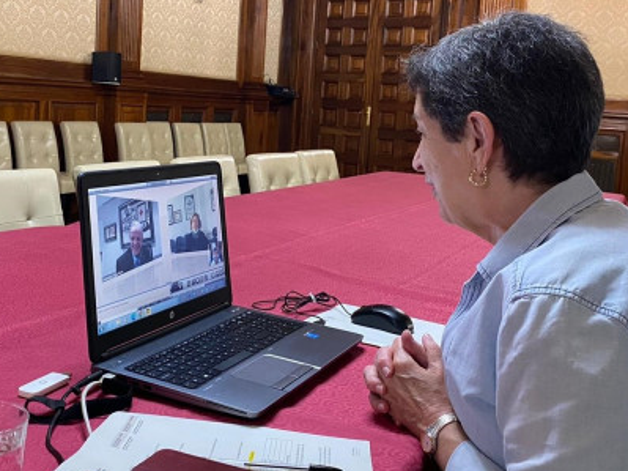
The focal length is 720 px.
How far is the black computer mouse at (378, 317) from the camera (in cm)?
131.5
